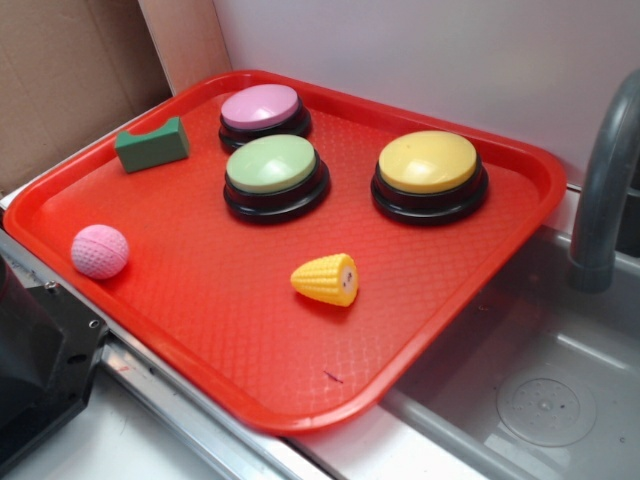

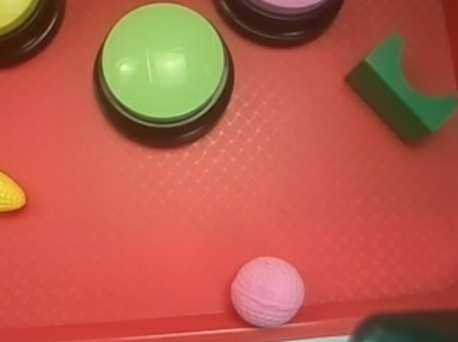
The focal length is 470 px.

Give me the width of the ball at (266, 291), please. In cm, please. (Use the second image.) 4.6 cm
